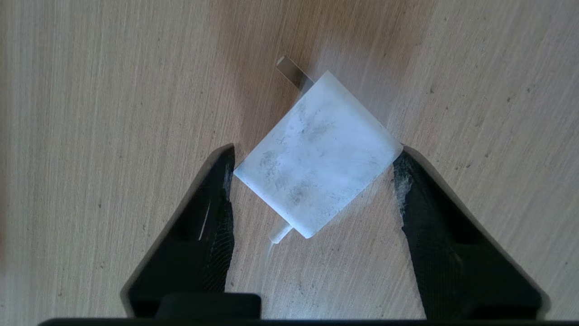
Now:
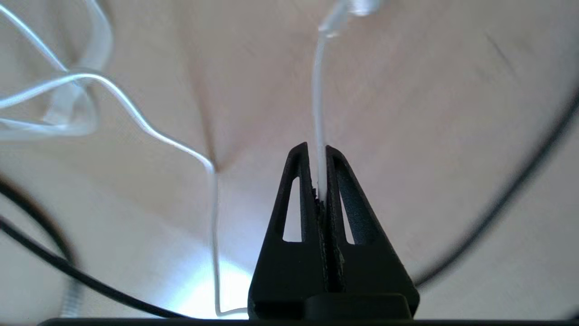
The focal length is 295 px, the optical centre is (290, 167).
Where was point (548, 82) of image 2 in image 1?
out of view
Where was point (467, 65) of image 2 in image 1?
out of view
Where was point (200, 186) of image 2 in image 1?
out of view
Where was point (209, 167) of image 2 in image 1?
out of view
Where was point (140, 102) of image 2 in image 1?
out of view
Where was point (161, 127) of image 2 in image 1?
out of view
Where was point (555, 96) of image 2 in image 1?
out of view
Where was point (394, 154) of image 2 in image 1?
out of view
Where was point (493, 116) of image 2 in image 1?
out of view
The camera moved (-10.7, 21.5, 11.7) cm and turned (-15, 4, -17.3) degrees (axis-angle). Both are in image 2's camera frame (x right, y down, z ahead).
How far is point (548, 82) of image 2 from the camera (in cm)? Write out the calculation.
Same point in image 1: out of view, so can't triangulate
Estimated depth: about 14.1 cm
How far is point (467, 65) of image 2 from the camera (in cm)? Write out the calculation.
Same point in image 1: out of view, so can't triangulate
Estimated depth: about 14.2 cm
